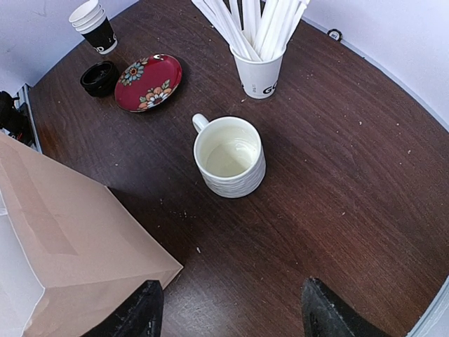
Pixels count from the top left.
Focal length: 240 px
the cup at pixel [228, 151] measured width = 9 cm
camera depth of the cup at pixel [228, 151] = 36 cm
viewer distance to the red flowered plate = 47 cm
